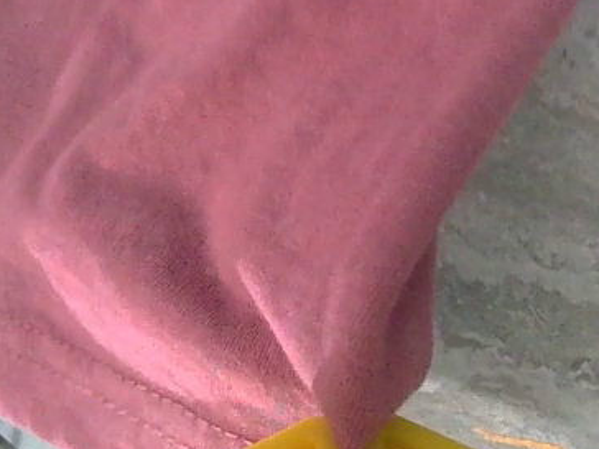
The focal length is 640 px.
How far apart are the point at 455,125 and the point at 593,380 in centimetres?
5.2

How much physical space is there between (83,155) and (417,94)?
3.42 inches

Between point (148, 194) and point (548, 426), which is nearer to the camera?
point (548, 426)

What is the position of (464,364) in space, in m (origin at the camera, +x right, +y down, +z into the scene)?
(0.034, 0.028, 0.129)

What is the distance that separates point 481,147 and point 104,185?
91 millimetres

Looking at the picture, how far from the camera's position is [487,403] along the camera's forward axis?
0.127 meters

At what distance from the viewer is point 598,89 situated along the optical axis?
0.336 feet

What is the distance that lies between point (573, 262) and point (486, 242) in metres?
0.017

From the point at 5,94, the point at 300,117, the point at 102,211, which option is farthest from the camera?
the point at 5,94

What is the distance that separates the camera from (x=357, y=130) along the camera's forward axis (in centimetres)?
12.7

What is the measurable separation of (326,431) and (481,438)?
58 mm

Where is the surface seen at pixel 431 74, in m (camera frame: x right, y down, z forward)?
(0.025, -0.028, 0.117)

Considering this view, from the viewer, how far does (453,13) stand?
0.114 metres

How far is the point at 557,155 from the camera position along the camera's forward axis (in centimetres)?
10.9

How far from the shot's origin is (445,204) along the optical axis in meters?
0.113

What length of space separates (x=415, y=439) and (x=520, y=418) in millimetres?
50

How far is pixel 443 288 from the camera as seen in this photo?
130 mm

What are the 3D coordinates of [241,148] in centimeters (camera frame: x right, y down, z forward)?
(-1.3, -1.7, 14.3)

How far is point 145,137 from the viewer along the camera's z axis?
15.4 centimetres

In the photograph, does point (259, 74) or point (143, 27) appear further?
point (143, 27)

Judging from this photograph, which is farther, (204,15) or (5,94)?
(5,94)

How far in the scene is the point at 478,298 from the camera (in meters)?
0.125

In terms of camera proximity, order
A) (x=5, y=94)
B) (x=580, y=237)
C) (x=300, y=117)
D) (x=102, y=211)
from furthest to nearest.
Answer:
1. (x=5, y=94)
2. (x=102, y=211)
3. (x=300, y=117)
4. (x=580, y=237)
